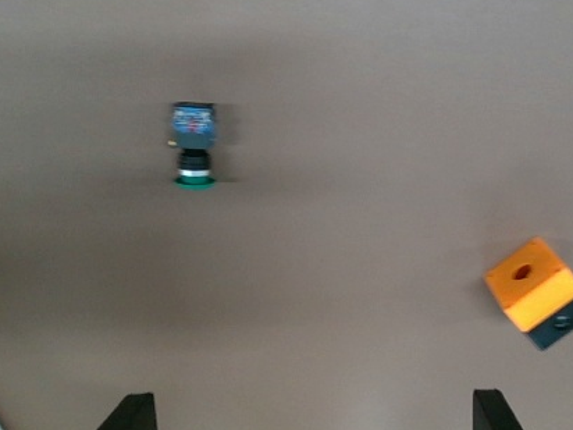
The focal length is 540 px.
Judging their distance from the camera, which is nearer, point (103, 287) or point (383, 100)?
point (383, 100)

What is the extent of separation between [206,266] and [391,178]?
214 millimetres

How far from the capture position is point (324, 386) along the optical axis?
2.074ft

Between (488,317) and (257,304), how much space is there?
0.848 ft

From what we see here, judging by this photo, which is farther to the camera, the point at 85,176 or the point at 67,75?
the point at 85,176

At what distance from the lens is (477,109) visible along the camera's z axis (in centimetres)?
50.2

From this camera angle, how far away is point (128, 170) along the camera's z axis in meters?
0.548

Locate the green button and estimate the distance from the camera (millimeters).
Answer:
(192, 146), 506 millimeters

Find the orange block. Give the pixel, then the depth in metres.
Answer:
(540, 294), 0.490 metres

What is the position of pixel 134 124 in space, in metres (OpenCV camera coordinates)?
(-0.143, -0.086, 0.530)

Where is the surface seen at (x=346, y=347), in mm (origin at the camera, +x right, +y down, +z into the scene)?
(70, 150, 611)

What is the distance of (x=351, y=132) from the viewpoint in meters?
0.519

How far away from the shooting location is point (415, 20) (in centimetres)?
47.6

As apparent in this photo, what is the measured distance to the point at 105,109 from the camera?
0.527 meters

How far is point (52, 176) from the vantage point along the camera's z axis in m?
0.554

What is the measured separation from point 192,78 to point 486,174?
0.301 metres

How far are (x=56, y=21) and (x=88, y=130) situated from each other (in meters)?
0.099

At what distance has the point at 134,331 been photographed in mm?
617
